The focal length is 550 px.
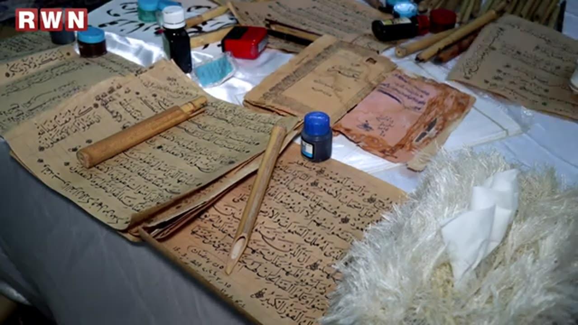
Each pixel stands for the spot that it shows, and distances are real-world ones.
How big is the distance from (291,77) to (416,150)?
0.70 feet

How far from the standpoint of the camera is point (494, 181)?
1.38 ft

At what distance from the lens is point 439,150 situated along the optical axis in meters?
0.51

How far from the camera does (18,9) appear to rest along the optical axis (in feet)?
3.30

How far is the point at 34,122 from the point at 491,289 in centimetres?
53

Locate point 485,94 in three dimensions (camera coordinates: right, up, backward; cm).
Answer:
(26, 9, -73)

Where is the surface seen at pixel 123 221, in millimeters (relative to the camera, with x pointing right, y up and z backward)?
(-154, -55, -508)

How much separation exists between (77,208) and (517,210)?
0.41 m

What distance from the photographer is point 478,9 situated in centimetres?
93

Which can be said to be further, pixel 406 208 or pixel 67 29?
pixel 67 29

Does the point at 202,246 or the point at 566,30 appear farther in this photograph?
the point at 566,30

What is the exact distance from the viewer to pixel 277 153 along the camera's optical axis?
1.89 feet

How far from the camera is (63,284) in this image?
24.5 inches

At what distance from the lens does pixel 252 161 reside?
1.90ft

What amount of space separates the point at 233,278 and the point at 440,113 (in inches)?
14.5

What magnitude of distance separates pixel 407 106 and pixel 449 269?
1.19 ft

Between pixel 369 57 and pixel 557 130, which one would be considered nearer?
pixel 557 130

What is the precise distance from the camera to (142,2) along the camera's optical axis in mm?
911

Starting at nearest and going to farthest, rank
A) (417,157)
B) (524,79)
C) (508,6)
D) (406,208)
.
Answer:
(406,208)
(417,157)
(524,79)
(508,6)

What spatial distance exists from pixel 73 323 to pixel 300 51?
49 centimetres

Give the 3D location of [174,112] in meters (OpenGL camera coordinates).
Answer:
(-0.14, 0.06, -0.65)

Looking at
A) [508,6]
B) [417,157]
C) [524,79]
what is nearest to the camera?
[417,157]

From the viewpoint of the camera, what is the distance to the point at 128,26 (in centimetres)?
90
